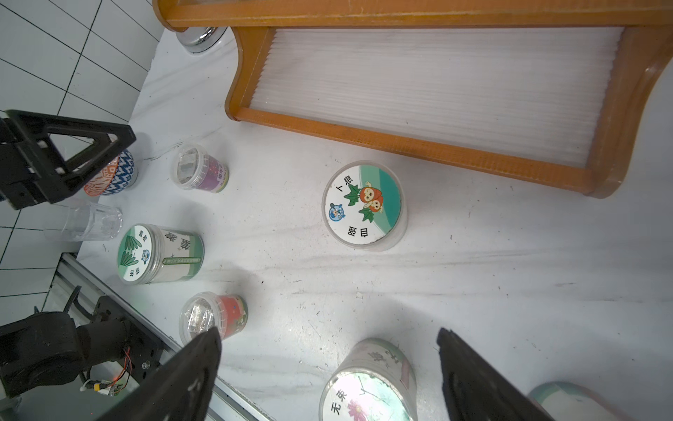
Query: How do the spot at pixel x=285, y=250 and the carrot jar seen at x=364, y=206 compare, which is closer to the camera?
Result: The carrot jar seen at x=364, y=206.
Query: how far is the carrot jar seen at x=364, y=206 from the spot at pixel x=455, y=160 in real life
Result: 12.9 centimetres.
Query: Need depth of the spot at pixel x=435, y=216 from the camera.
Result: 28.5 centimetres.
